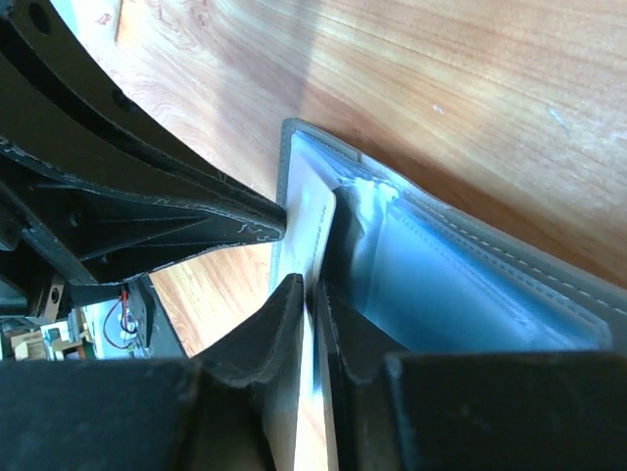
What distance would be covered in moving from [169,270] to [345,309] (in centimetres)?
29.7

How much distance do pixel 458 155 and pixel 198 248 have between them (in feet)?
0.369

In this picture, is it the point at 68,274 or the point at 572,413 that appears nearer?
the point at 572,413

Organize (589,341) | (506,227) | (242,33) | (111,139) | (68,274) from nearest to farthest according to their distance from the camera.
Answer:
(589,341) < (506,227) < (111,139) < (68,274) < (242,33)

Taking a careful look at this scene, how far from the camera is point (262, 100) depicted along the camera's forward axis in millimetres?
194

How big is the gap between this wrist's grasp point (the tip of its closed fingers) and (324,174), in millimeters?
40

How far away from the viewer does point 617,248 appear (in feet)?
0.284

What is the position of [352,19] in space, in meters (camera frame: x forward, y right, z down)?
(0.138, 0.013, -0.071)

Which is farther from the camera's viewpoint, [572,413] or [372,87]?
[372,87]

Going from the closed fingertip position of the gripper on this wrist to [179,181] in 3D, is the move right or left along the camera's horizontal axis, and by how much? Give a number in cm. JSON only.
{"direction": "left", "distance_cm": 4.1}

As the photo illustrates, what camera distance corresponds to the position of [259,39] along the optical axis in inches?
7.37

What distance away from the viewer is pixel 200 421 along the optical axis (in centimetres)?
3.9

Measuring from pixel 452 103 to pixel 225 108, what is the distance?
0.145m

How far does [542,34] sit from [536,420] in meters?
0.090

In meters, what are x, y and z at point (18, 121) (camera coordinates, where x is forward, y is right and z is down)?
(0.101, -0.072, -0.028)

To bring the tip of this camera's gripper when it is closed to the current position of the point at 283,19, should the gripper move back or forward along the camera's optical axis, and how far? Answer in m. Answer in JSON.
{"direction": "forward", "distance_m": 0.020}

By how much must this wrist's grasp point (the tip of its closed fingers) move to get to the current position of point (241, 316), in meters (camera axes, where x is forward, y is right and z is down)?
(0.108, -0.038, 0.032)

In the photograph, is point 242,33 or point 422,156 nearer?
point 422,156

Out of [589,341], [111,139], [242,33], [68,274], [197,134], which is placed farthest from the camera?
[197,134]

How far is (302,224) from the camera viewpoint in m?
0.158

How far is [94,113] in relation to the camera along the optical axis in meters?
0.126

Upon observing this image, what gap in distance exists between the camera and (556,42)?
0.089 metres

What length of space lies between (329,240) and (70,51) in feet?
0.313

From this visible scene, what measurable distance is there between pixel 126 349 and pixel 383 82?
0.517m

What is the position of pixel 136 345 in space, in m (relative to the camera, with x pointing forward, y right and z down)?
(0.499, -0.210, 0.131)

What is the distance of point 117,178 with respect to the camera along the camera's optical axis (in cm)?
12.7

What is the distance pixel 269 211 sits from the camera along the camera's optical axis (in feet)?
0.569
